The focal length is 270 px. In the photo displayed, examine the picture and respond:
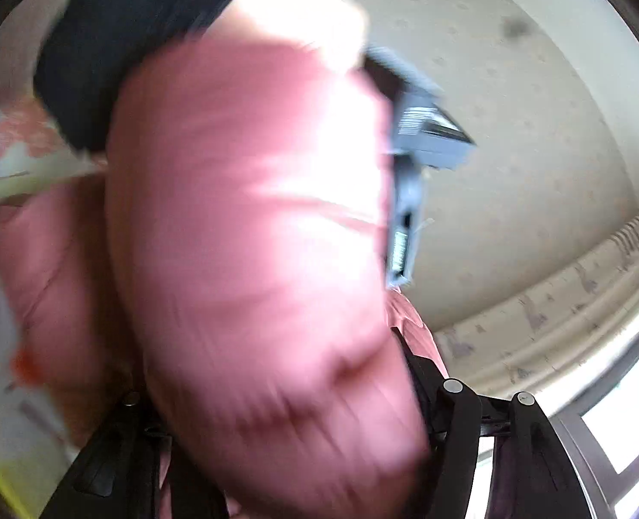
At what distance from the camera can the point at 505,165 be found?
1035mm

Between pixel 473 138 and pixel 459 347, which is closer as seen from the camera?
pixel 459 347

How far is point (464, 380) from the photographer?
72.2cm

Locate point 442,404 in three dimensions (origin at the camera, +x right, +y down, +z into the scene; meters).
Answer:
(0.040, 0.046, 0.069)

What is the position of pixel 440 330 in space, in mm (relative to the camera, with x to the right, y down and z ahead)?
(492, 285, 970)

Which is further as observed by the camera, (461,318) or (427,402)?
(461,318)

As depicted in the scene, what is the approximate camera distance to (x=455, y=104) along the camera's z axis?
41.58 inches

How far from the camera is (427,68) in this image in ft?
3.477

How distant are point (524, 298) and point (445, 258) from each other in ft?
1.445

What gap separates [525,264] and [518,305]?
344 millimetres

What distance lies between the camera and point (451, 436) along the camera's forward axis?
0.168 ft

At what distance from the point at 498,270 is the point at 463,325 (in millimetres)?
416

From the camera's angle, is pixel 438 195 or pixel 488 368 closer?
pixel 488 368

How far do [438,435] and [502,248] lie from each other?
1.354 meters

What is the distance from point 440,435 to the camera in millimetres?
60

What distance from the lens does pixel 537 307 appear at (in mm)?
806

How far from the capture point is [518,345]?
740mm
